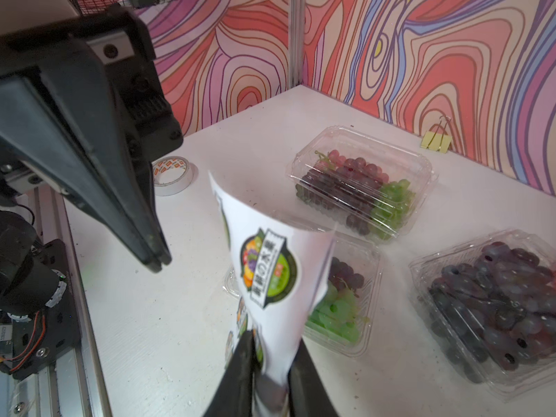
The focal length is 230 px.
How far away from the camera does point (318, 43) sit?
27.79 inches

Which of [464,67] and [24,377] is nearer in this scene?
[24,377]

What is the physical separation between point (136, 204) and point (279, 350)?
73 mm

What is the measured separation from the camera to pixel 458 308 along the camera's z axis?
26.0 cm

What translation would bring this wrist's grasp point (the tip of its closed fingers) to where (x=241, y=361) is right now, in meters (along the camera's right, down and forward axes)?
(-0.010, -0.005, -0.021)

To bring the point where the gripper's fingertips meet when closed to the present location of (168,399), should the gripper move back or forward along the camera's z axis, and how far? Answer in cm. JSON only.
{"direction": "forward", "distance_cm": 16.9}

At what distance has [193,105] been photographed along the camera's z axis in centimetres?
65.9

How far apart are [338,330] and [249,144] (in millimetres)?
444

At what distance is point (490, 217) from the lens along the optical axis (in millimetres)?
411

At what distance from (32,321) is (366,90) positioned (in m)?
0.811

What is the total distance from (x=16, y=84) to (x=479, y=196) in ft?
1.941

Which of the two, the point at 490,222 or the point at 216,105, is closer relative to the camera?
the point at 490,222

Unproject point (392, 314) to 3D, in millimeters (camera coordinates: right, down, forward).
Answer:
(151, 132, 315)

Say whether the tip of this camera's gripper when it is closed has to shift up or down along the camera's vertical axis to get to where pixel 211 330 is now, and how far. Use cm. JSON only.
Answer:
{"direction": "down", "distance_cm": 10.1}

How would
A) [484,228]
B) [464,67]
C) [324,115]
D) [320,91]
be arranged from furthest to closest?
1. [320,91]
2. [324,115]
3. [464,67]
4. [484,228]

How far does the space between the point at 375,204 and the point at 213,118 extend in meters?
0.553

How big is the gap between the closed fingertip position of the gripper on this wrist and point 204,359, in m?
0.247

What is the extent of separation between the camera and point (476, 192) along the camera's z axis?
450mm

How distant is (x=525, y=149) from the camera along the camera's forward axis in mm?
462

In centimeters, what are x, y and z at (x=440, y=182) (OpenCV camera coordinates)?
(32.1, -4.8, 47.0)

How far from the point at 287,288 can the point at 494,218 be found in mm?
490

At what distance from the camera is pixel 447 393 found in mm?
261

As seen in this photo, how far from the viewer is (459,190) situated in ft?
1.495

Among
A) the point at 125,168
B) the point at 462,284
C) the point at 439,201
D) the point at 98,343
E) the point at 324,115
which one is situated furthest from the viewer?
the point at 324,115

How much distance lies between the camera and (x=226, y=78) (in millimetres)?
677

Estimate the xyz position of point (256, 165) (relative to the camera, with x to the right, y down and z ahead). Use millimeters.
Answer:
(-51, -91, 529)

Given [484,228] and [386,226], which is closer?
[386,226]
